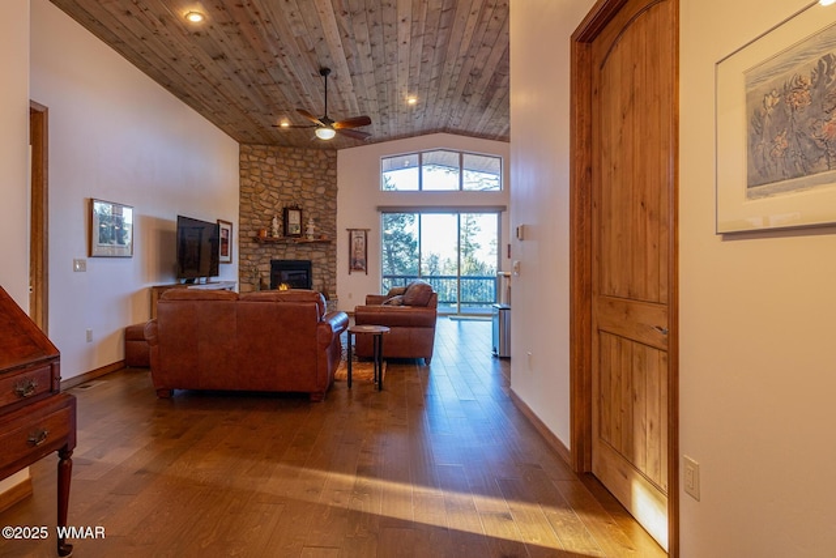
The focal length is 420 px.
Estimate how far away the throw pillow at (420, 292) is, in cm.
500.4
